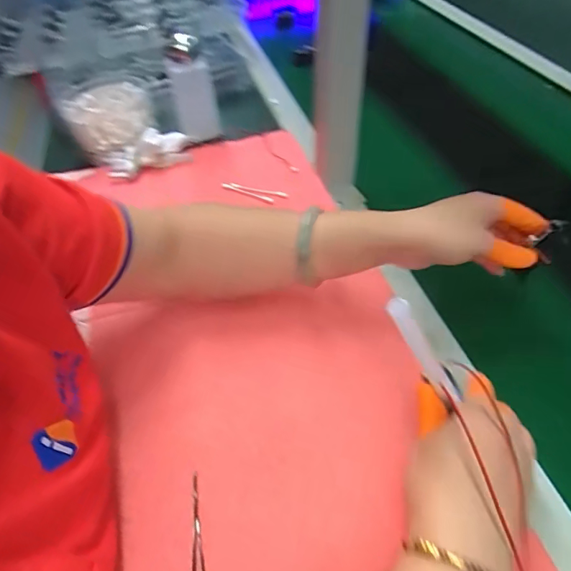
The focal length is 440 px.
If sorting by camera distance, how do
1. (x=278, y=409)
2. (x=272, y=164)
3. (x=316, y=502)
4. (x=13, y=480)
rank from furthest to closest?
(x=272, y=164), (x=278, y=409), (x=316, y=502), (x=13, y=480)

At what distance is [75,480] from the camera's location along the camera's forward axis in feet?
0.87

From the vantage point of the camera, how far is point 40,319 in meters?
0.26

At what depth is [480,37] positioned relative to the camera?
0.82 metres

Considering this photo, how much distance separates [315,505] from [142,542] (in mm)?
120

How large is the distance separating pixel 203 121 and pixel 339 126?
0.880ft

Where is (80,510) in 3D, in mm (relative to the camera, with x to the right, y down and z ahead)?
(-121, 132, 260)

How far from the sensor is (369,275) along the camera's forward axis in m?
0.43

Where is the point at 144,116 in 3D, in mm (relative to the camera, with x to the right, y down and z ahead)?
(-193, -231, 607)

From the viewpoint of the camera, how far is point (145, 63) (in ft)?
2.40

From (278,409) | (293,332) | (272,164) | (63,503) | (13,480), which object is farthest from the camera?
(272,164)

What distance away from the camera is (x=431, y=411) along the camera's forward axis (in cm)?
30.0

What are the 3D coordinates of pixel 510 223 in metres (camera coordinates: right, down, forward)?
(0.185, -0.051, 0.362)

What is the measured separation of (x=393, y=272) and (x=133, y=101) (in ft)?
1.44

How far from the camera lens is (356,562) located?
11.13 inches

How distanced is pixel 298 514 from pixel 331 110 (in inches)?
25.36

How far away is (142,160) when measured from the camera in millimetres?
575

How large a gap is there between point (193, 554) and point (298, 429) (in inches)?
4.35

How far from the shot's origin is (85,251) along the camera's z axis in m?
0.29

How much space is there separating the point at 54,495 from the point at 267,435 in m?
0.15

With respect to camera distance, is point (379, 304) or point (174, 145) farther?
point (174, 145)

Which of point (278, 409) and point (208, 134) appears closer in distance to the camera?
point (278, 409)

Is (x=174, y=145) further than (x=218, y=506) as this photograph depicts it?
Yes
